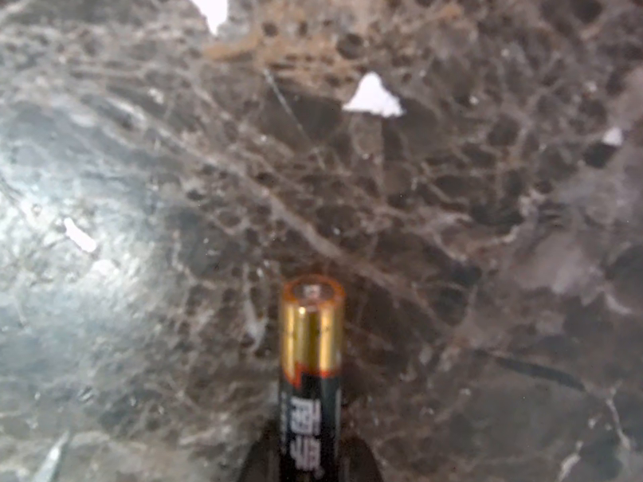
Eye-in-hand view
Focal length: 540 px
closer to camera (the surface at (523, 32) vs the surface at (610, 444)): surface at (523, 32)
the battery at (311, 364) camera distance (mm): 88
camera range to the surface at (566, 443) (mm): 105
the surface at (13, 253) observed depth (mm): 86
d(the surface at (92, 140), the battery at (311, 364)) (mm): 47
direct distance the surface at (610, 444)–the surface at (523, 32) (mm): 73
